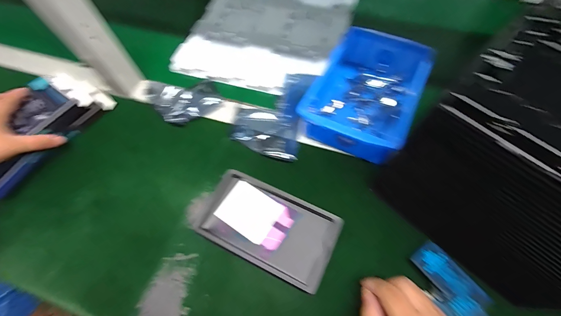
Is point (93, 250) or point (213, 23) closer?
point (93, 250)

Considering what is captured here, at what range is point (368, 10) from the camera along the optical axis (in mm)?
568

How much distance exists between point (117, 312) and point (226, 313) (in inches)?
4.88

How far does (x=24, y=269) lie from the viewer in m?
0.320

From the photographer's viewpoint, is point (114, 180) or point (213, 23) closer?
point (114, 180)

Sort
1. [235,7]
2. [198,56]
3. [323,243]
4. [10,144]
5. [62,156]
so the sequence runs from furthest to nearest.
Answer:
[235,7]
[198,56]
[62,156]
[10,144]
[323,243]

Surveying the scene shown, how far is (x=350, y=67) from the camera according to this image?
1.463ft

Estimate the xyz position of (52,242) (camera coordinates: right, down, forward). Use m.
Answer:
(-0.297, 0.110, 0.339)

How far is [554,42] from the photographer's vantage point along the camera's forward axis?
22.4 centimetres

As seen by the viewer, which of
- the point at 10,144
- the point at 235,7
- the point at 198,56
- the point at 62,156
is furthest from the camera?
the point at 235,7

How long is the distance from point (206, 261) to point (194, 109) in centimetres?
23.2

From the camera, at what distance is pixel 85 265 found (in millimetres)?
320

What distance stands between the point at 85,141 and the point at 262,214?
0.305 meters

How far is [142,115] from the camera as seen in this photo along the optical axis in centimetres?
42.0

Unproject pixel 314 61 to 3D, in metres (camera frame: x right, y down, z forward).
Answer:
(0.061, -0.174, 0.470)

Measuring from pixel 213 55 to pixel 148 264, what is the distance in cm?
36.6

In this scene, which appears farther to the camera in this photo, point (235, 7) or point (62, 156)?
point (235, 7)

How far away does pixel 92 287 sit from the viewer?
30.3 cm

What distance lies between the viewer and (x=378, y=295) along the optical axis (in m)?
0.255

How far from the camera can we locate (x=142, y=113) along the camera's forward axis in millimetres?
421

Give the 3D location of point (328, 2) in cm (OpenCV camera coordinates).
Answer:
(9.9, -32.1, 53.8)

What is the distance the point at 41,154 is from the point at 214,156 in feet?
0.800

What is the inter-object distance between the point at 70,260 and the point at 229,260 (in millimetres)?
201
